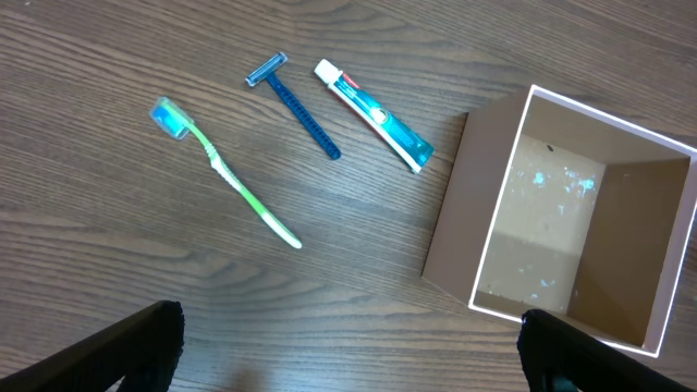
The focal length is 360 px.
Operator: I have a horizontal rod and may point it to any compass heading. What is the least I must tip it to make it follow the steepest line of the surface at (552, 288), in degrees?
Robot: 0
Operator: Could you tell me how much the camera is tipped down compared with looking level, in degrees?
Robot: 80
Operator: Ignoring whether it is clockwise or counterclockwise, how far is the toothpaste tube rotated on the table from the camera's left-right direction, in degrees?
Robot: 41
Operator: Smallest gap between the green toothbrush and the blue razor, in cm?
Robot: 6
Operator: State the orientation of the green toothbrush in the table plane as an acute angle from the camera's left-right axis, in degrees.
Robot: 46
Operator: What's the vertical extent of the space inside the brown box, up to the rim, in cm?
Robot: 10
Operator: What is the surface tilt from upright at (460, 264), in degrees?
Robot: 1
